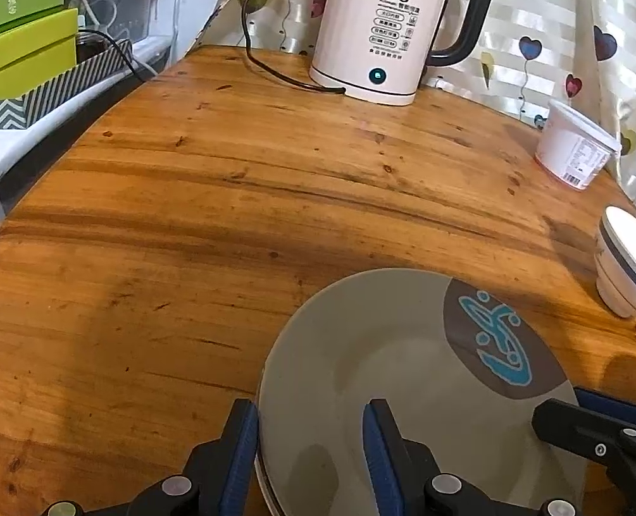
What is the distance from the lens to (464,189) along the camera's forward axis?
1.105 ft

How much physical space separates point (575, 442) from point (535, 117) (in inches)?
28.41

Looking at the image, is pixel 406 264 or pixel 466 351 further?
pixel 406 264

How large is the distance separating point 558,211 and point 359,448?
1.228 ft

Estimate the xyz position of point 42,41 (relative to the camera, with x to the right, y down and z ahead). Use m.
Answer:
(-0.299, -0.258, 0.303)

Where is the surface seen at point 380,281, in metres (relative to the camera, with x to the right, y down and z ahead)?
(0.027, 0.010, 0.165)

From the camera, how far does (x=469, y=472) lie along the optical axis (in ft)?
0.41

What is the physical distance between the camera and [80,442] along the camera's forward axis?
126 mm

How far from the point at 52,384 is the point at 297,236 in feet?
0.53

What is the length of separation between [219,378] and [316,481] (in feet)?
0.24

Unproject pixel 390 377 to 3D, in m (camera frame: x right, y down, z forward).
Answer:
(0.028, 0.045, 0.142)

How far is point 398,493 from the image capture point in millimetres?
70

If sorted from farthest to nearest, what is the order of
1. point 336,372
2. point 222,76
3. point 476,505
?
point 222,76 → point 336,372 → point 476,505

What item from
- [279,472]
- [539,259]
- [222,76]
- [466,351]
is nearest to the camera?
[279,472]

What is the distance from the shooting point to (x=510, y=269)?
26.7 cm

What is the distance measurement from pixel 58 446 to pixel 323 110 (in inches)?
15.03

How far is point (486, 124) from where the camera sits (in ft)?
1.70

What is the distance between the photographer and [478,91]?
602mm

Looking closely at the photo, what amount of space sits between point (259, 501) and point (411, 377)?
0.256 feet

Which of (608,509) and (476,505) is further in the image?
(608,509)

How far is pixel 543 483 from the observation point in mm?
120

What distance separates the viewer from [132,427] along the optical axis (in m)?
0.14

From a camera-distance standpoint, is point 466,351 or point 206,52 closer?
point 466,351
